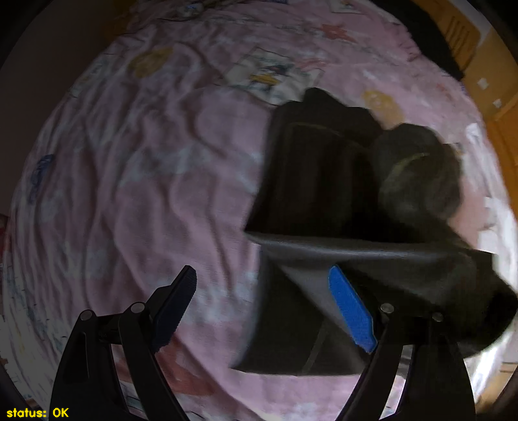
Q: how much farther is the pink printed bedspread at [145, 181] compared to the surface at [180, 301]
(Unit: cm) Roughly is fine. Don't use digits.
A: Fifteen centimetres.
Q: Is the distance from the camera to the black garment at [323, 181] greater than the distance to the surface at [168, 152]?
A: No.
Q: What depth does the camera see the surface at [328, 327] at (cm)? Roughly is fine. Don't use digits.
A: Sixteen centimetres.
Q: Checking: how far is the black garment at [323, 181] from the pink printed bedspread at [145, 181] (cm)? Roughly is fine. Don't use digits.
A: Twenty-two centimetres.
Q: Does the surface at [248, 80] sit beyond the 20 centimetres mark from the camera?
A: Yes.
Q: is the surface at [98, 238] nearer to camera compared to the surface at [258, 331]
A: No.
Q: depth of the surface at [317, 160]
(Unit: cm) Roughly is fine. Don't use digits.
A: Twenty centimetres.
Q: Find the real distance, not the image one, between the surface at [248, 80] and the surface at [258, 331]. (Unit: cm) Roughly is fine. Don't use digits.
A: Thirty-eight centimetres.
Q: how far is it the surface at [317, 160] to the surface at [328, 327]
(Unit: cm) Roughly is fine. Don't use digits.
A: Seventeen centimetres.
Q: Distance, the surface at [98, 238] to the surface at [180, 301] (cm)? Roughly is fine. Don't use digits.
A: Twenty-two centimetres.
